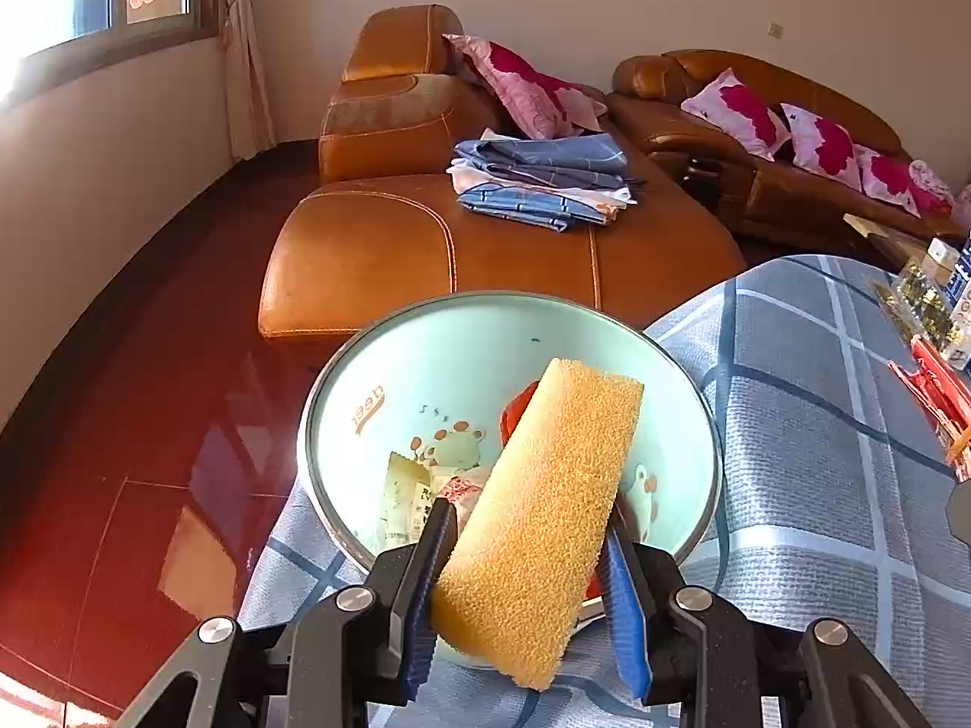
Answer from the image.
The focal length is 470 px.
table (x, y) = column 826, row 428
pixel of the sponge = column 543, row 511
the sofa @ column 384, row 252 camera depth = 79.4 cm
basin position in the image = column 338, row 428
